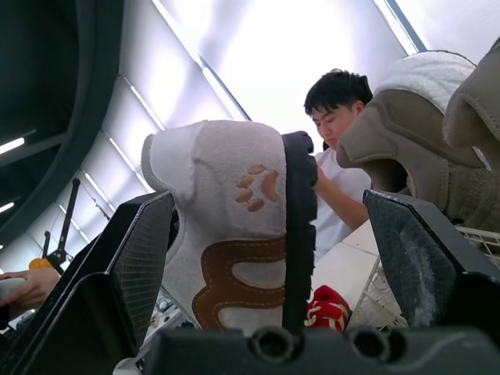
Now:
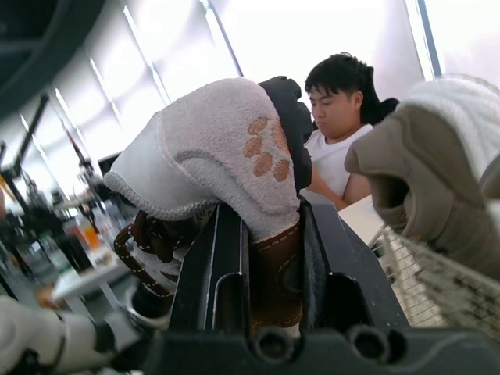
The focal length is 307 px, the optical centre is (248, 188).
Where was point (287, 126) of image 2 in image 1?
moved
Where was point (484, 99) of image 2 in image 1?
[449, 67]
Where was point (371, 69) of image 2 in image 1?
[364, 77]
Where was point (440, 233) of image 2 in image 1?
[446, 202]
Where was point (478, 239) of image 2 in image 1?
[488, 198]
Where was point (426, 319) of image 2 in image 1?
hidden
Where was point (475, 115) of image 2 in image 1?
[444, 82]
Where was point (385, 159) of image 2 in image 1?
[370, 144]
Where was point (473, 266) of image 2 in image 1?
[493, 227]
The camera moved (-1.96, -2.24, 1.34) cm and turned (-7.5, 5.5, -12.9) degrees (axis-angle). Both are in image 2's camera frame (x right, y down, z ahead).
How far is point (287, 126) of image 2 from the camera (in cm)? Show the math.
Same point in image 1: it moved, so can't triangulate
Depth by eye ≈ 9.5 cm
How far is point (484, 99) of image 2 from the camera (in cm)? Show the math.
Same point in image 1: (449, 67)
Lens distortion: too large to triangulate
Depth by eye ≈ 21.0 cm
